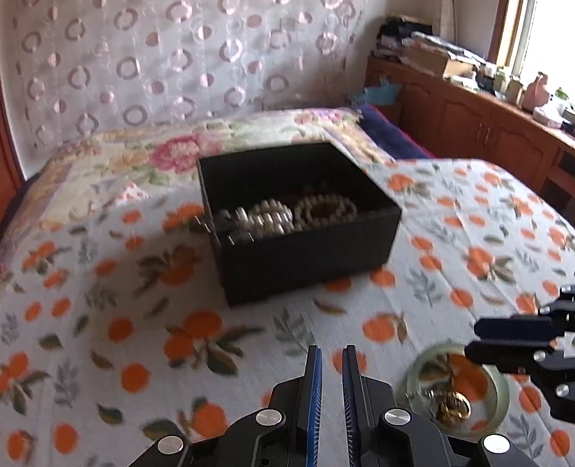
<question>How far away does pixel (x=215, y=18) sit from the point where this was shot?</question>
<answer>In camera coordinates, pixel (x=215, y=18) has a depth of 159.4 cm.</answer>
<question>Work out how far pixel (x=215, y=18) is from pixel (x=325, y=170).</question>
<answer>The Euclidean distance from pixel (x=215, y=18) to pixel (x=325, y=170) measures 187.7 cm.</answer>
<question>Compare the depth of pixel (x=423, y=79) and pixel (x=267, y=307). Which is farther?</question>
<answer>As for pixel (x=423, y=79) and pixel (x=267, y=307), the farther away is pixel (x=423, y=79).</answer>
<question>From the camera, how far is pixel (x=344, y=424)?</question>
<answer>The estimated depth of pixel (x=344, y=424) from the camera is 14.9 cm.</answer>
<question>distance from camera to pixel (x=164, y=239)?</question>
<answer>Pixel (x=164, y=239) lies at roughly 27.3 cm from the camera.</answer>
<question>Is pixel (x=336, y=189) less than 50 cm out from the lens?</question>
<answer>Yes</answer>
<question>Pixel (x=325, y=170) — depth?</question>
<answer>The camera sees pixel (x=325, y=170) at a depth of 30.6 cm.</answer>
